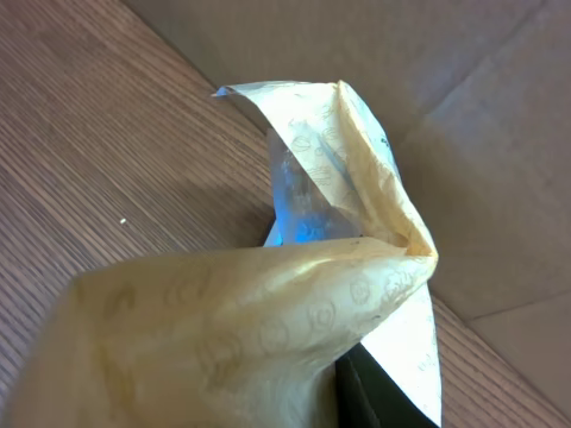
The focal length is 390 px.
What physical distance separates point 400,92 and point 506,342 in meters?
0.215

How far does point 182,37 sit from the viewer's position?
334 millimetres

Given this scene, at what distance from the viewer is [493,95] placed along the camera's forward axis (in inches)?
7.75

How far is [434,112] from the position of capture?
224 millimetres

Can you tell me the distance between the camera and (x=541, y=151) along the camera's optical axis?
197mm

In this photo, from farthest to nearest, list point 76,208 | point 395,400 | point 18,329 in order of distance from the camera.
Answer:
point 76,208 → point 18,329 → point 395,400

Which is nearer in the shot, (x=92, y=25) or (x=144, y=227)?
(x=144, y=227)

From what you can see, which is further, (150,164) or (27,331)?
(150,164)

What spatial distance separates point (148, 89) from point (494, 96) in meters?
0.249

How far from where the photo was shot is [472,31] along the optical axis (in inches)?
7.29

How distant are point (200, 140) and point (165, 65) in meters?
0.078

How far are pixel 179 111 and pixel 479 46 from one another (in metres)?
0.220

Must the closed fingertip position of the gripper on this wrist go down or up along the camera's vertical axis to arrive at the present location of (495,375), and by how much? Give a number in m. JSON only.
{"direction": "down", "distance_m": 0.092}

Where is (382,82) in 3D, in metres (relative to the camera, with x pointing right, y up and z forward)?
(0.059, 0.080, 0.235)

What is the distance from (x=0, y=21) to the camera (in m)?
0.295

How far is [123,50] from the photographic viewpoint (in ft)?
1.047

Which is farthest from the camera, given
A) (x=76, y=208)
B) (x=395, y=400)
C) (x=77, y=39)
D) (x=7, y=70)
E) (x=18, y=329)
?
(x=77, y=39)

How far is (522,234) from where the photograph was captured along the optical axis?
23.4 centimetres

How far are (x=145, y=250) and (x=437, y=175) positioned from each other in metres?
0.197

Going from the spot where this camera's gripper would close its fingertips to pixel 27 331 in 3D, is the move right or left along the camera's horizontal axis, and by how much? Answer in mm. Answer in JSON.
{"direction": "left", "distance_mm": 146}

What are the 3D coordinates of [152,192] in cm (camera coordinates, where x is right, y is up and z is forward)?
(-9.4, 1.6, 27.6)

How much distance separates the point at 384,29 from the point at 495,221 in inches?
5.33

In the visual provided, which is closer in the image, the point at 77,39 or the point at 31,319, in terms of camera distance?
the point at 31,319

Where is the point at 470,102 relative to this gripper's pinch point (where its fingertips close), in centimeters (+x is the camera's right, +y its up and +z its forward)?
(9.9, 9.5, 11.2)

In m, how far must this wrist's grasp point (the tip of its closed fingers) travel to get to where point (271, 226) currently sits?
0.199

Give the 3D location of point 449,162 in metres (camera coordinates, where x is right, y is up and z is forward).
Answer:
(0.101, 0.032, 0.237)

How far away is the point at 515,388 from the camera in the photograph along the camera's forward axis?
0.301 meters
